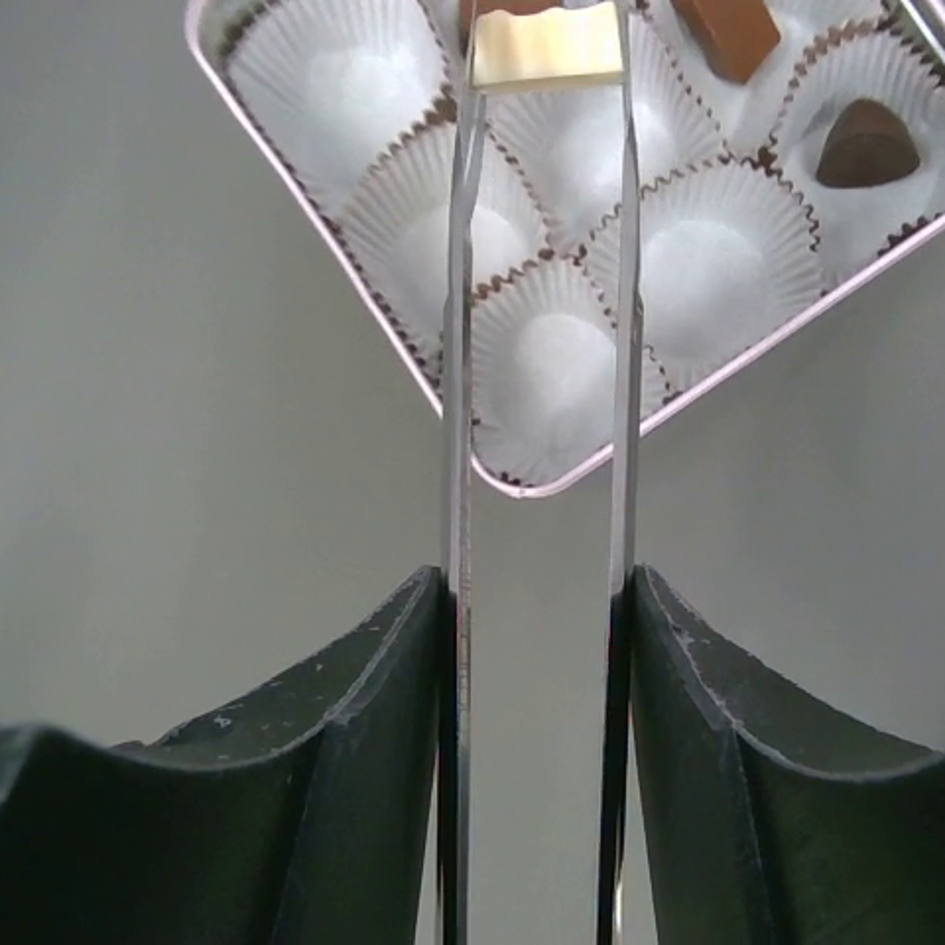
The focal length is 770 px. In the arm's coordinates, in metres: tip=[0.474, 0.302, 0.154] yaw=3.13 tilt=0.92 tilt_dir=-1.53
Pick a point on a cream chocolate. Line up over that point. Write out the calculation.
Cream chocolate: pixel (542, 48)
Going straight down, the gripper lands at: (564, 553)
Error right in the picture ≈ 0.002 m
Error up in the picture ≈ 0.090 m
Picture right, in the arm's axes = (cos(yaw), sin(yaw)) = (cos(3.13), sin(3.13)) = (-1.000, 0.012)
Picture up, in the arm's axes = (-sin(yaw), cos(yaw)) = (-0.012, -1.000)
Move = error right * picture right + error up * picture up = 0.002 * (-1.000, 0.012) + 0.090 * (-0.012, -1.000) = (-0.003, -0.090) m
Target = tip + move = (0.474, 0.302) + (-0.003, -0.090) = (0.471, 0.212) m
Length of the move = sqrt((-0.003)^2 + (-0.090)^2) = 0.090 m
Lined up before the move (within 0.02 m)? 0.090 >= 0.02, so no
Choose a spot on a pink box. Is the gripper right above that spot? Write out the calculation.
Pink box: pixel (520, 479)
Going straight down, the gripper lands at: (564, 553)
Error right in the picture ≈ -0.010 m
Error up in the picture ≈ 0.024 m
Picture right, in the arm's axes = (cos(yaw), sin(yaw)) = (cos(3.13), sin(3.13)) = (-1.000, 0.012)
Picture up, in the arm's axes = (-sin(yaw), cos(yaw)) = (-0.012, -1.000)
Move = error right * picture right + error up * picture up = -0.010 * (-1.000, 0.012) + 0.024 * (-0.012, -1.000) = (0.010, -0.024) m
Target = tip + move = (0.474, 0.302) + (0.010, -0.024) = (0.484, 0.278) m
Length of the move = sqrt(0.010^2 + (-0.024)^2) = 0.026 m
Lined up (within 0.02 m)? 0.026 >= 0.02, so no
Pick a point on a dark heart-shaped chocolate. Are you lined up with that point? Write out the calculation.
Dark heart-shaped chocolate: pixel (867, 148)
Going straight down, the gripper lands at: (564, 553)
Error right in the picture ≈ 0.097 m
Error up in the picture ≈ 0.129 m
Picture right, in the arm's axes = (cos(yaw), sin(yaw)) = (cos(3.13), sin(3.13)) = (-1.000, 0.012)
Picture up, in the arm's axes = (-sin(yaw), cos(yaw)) = (-0.012, -1.000)
Move = error right * picture right + error up * picture up = 0.097 * (-1.000, 0.012) + 0.129 * (-0.012, -1.000) = (-0.099, -0.128) m
Target = tip + move = (0.474, 0.302) + (-0.099, -0.128) = (0.375, 0.174) m
Length of the move = sqrt((-0.099)^2 + (-0.128)^2) = 0.162 m
Lined up (within 0.02 m)? 0.162 >= 0.02, so no
